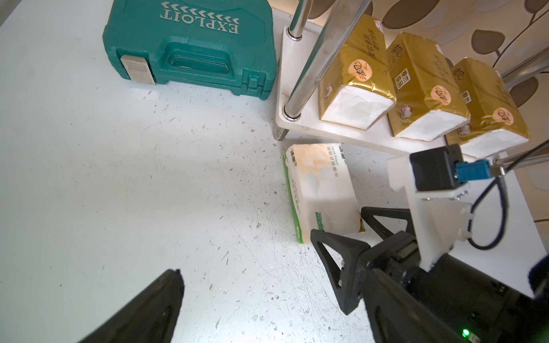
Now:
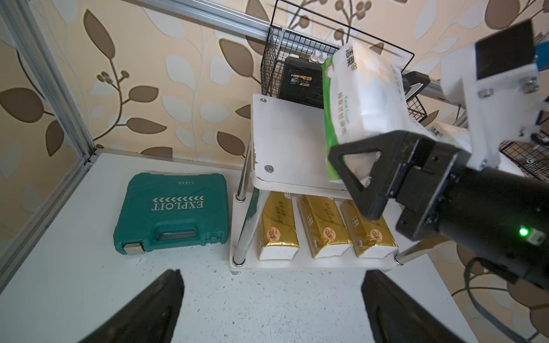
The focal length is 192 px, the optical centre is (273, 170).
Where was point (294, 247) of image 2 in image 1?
[388, 99]
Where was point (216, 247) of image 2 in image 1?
[254, 102]
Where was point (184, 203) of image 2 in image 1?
[210, 21]
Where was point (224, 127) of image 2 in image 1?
out of view
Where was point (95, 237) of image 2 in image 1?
[82, 48]
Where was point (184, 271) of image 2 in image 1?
[211, 121]
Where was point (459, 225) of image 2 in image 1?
moved
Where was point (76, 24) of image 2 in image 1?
out of view
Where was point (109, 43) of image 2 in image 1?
out of view
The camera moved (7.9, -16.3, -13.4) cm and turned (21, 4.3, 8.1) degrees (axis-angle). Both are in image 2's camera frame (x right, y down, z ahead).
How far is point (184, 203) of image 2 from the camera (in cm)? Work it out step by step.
Same point in image 1: (210, 21)
Lens distortion: small, but non-square pixels can throw off triangulation
Estimated depth ~ 49.2 cm
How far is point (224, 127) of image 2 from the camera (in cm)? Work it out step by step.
Same point in image 1: out of view, so can't triangulate
Estimated depth ~ 60.5 cm
